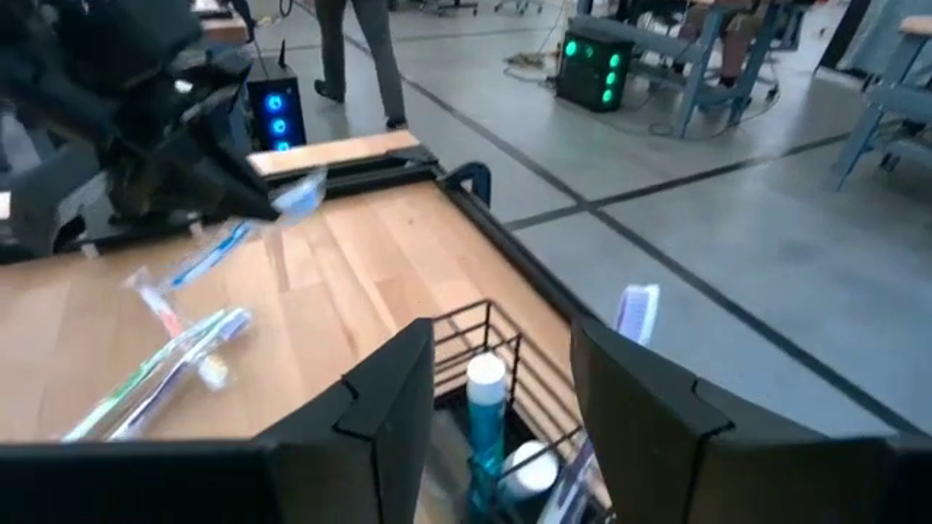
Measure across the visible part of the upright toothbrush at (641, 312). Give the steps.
Physical span: about 1.7 cm
Edges: (620, 308), (655, 316)
Apparent span = sqrt((655 - 620)^2 + (316 - 308)^2) = 36 px
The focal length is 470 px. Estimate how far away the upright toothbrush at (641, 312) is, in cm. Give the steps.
Distance from the camera = focal length * physical span / apparent span = 470 * 1.7 / 36 = 22.2 cm
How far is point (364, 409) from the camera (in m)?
0.06
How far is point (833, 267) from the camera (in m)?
1.98
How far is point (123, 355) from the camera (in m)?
0.41
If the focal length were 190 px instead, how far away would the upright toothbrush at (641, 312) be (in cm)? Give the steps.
Distance from the camera = focal length * physical span / apparent span = 190 * 1.7 / 36 = 9.0 cm
